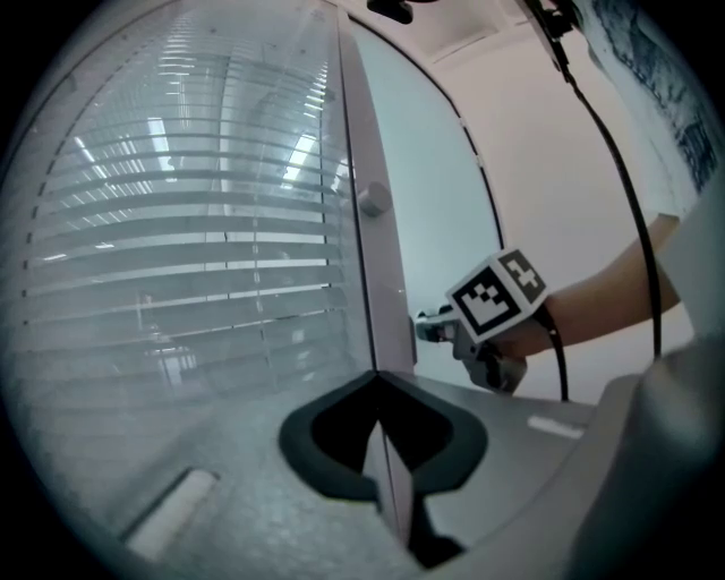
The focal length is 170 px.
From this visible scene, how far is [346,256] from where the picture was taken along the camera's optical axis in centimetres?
13.8

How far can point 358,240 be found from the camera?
144mm

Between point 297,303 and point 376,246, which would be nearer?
point 297,303

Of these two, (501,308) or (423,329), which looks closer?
(501,308)

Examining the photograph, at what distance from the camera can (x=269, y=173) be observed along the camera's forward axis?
0.105 meters

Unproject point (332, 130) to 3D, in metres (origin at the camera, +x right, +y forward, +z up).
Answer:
(-0.039, 0.140, 0.163)

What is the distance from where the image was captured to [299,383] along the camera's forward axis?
0.120 m

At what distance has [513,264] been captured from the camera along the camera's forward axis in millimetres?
132

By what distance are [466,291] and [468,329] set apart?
3.8 cm

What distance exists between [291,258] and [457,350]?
19.2 cm

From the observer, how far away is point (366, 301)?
0.144 metres

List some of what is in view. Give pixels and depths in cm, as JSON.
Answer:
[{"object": "round knob", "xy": [370, 202], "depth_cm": 13.7}]

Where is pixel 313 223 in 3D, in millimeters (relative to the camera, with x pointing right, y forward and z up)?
(-44, 125, 48)

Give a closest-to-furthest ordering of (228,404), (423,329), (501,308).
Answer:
(228,404), (501,308), (423,329)

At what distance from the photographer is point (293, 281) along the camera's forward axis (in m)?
0.122

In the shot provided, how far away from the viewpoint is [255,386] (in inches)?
4.09

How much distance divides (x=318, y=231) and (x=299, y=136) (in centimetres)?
9.5

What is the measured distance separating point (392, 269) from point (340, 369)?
4.00 inches
